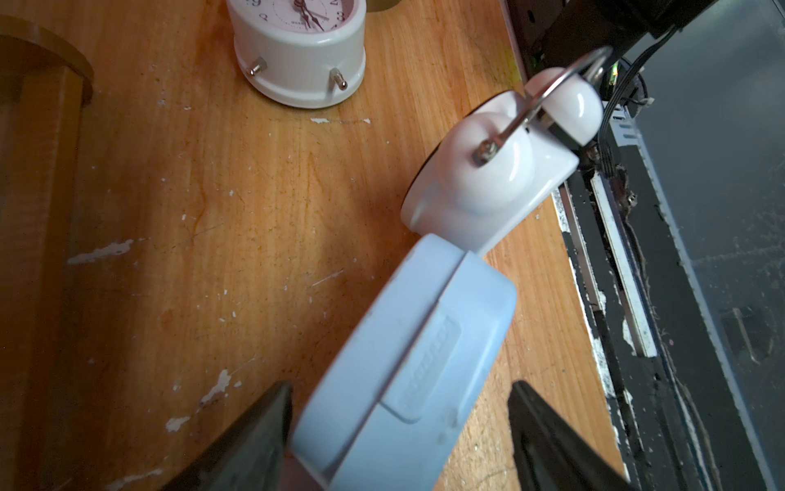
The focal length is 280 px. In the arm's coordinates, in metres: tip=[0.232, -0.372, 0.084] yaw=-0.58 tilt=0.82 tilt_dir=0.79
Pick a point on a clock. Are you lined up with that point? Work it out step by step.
Clock: pixel (298, 39)
Spot straight below the gripper: (397, 393)
Offset right in the picture ≈ -0.054 m
Offset up in the picture ≈ 0.166 m
Picture right, in the arm's axes = (cos(yaw), sin(yaw)) = (cos(-0.58), sin(-0.58)) = (0.836, -0.548)
Picture up, in the arm's axes = (-sin(yaw), cos(yaw)) = (0.548, 0.836)
Move = offset right × picture right + offset up × picture up = -0.054 × (0.836, -0.548) + 0.166 × (0.548, 0.836) = (0.046, 0.168) m
Goal = tip + move = (0.232, -0.372) + (0.046, 0.168) = (0.278, -0.204) m
Length of the move = √(0.046² + 0.168²) = 0.174 m
Lined up (within 0.02 m)? 0.174 ≥ 0.02, so no
